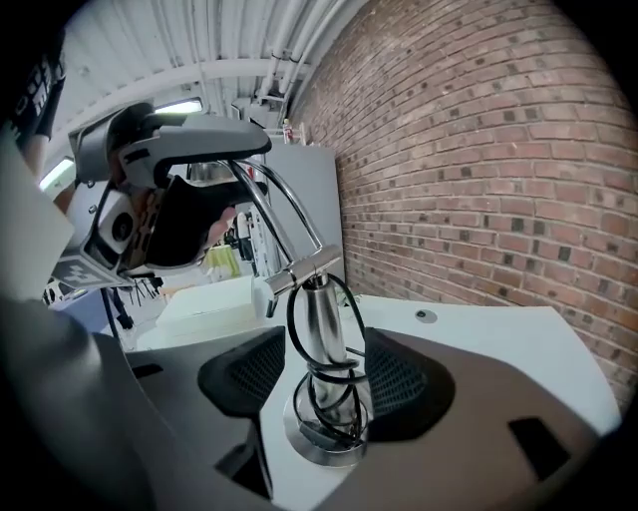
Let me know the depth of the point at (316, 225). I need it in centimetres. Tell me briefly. About 102.2 cm.
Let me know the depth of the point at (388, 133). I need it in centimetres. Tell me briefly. About 61.6 cm.
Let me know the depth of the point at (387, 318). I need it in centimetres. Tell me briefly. About 35.6 cm.
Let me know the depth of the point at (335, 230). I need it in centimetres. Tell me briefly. About 109.9 cm.
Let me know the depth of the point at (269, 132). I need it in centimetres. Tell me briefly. About 123.6 cm.
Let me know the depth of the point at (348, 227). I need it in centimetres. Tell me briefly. About 115.0 cm.
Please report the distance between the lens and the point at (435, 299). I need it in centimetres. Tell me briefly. 60.0 cm from the camera.
